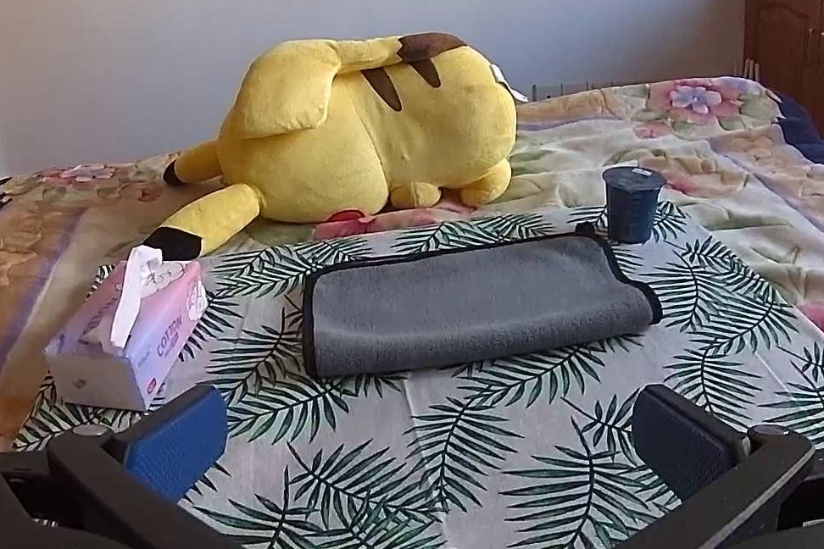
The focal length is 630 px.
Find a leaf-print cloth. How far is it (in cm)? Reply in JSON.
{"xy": [429, 455], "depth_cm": 38.4}
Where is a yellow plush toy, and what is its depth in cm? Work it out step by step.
Pixel: (361, 133)
Edge pixels: (317, 39), (347, 212)
Size in the image = sqrt((347 - 317)^2 + (212 - 39)^2) = 176 px
True size ≈ 21.2 cm
Depth = focal length * true size / size in the image = 630 * 21.2 / 176 = 75.9 cm
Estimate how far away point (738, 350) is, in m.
0.455
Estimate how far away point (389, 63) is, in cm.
74.3
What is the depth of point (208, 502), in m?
0.344
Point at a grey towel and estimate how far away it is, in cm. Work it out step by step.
Pixel: (471, 307)
Edge pixels: (301, 328), (644, 283)
Size in the image = sqrt((644 - 301)^2 + (328 - 283)^2) = 346 px
True size ≈ 28.4 cm
Depth = focal length * true size / size in the image = 630 * 28.4 / 346 = 51.7 cm
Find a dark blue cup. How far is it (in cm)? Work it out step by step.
Pixel: (632, 205)
Edge pixels: (633, 166), (633, 243)
Size in the image = 243 - 166 = 77 px
True size ≈ 7.9 cm
Depth = focal length * true size / size in the image = 630 * 7.9 / 77 = 64.6 cm
